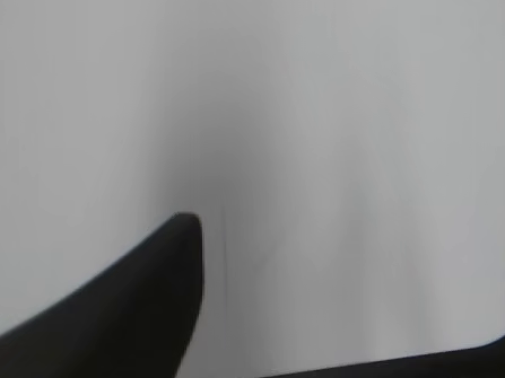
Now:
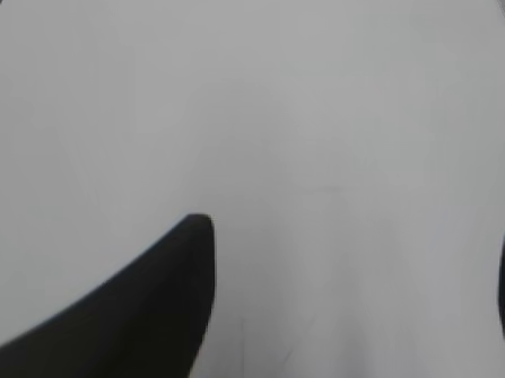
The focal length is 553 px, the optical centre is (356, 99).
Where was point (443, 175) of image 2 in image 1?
[451, 46]
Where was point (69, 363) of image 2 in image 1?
on the gripper
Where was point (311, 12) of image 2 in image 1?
out of view
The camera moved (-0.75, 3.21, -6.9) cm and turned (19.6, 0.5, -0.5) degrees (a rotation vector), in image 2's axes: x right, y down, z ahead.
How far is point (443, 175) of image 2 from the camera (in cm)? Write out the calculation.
Same point in image 1: (451, 46)
Lens distortion: small
Corrected for the turn = (451, 46) rotated by (-19.6, -0.5, 0.5) degrees = (448, 239)
Parallax in y = 239 − 175 = 64 px
Pixels from centre = 239 − 99 = 140 px
Depth = (focal length × move down − pixels from centre × move ahead) / parallax = (553 × 3.21 − 140 × (-6.9)) / 64 = (1775.13 − (-966)) / 64 = 2741.13 / 64 = 42.8 cm
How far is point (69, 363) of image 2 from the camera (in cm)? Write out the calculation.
Same point in image 1: it moves with the camera, so can't triangulate
Depth by eye ≈ 6.7 cm
